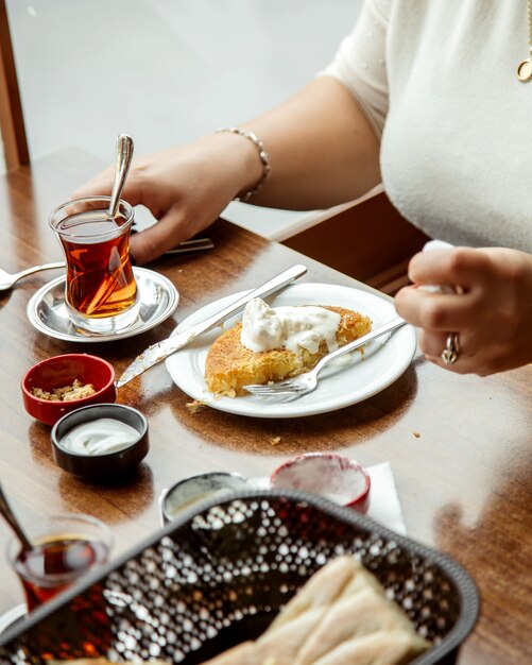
What is the longest dimension of the silver saucer at 64,328 in centimetres? Number only.
Answer: 12.6
What would the white plate at 331,379 measure tip to tip in centimetres? Number only.
Answer: 18.7
